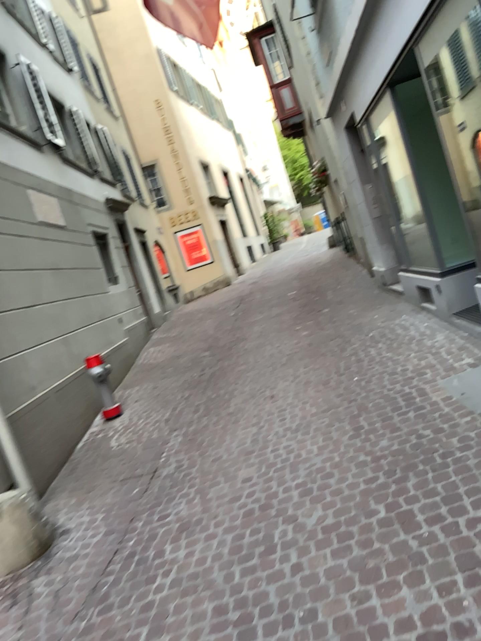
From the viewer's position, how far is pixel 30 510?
3693 millimetres

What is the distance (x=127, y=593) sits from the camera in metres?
2.89

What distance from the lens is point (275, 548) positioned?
2.72 m

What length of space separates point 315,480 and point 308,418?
1068 mm

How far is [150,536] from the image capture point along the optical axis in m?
3.38

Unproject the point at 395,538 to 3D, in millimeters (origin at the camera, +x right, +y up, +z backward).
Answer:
(693, -987, -2412)

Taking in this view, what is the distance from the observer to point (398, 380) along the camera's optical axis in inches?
169

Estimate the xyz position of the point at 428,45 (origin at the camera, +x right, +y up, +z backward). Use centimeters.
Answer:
(133, 195, -382)

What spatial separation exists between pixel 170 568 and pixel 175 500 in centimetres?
78

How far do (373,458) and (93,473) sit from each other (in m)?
2.65

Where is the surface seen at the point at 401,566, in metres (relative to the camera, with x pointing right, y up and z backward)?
(0.67, -1.03, -2.24)

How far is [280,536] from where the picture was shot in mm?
2807

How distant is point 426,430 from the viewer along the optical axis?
3.27 meters

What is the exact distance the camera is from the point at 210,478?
3855mm

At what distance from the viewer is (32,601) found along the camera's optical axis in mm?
3127
